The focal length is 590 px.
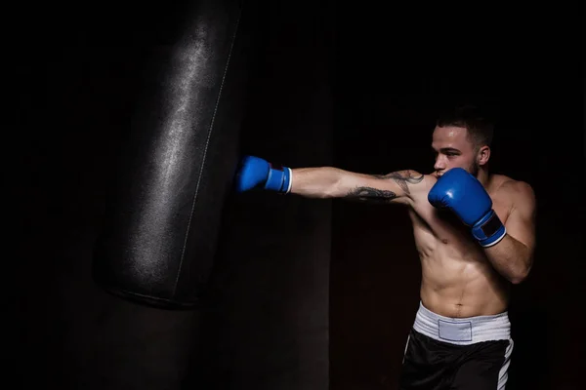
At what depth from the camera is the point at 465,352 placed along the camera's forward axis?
2.63m

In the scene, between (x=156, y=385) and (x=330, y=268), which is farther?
(x=330, y=268)

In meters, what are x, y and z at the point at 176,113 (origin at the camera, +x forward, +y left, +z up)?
(2.01, 0.40, 0.28)

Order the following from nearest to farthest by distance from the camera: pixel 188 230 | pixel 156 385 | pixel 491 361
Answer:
pixel 188 230 → pixel 491 361 → pixel 156 385

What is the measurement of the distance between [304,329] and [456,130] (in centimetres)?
186

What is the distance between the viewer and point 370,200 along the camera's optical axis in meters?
2.62

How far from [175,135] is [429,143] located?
6.71 ft

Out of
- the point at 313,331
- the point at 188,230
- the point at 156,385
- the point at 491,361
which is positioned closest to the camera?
the point at 188,230

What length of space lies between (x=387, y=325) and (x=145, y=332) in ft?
5.04

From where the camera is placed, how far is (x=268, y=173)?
237 centimetres

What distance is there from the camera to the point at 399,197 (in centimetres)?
270

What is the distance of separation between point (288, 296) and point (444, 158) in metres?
1.61

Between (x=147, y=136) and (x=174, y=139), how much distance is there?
0.10 metres

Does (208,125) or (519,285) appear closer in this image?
(208,125)

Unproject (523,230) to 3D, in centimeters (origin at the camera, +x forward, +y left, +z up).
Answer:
(258, -101, -16)

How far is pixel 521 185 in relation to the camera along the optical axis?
2791mm

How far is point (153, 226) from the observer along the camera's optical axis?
199cm

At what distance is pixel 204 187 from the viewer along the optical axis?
2.02 m

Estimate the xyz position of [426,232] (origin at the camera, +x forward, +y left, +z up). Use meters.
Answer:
(2.78, -0.63, -0.18)

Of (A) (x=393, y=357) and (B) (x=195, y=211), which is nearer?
(B) (x=195, y=211)

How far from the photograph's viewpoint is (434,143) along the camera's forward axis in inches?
105

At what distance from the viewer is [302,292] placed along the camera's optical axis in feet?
12.8

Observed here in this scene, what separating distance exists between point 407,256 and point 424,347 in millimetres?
1013
